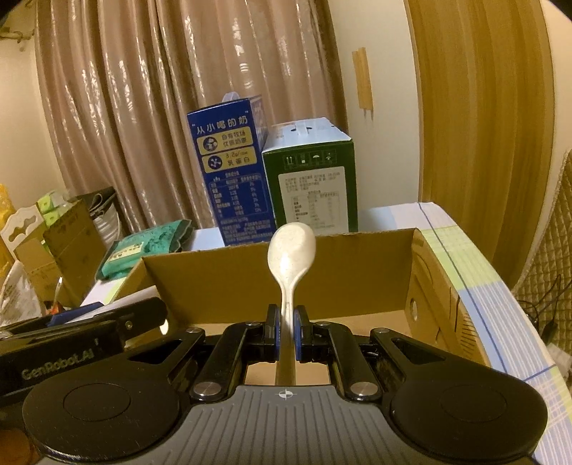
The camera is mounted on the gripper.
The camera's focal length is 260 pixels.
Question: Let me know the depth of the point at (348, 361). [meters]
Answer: It's 0.066 meters away.

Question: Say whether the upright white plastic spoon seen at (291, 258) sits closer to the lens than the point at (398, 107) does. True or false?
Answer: true

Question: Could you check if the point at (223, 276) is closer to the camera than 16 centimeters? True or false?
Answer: false

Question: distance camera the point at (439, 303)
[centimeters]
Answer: Depth: 19.1 centimeters.

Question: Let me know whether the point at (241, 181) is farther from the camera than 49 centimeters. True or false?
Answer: false

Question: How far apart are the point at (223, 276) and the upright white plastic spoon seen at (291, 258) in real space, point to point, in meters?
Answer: Somewhere around 0.177 meters.

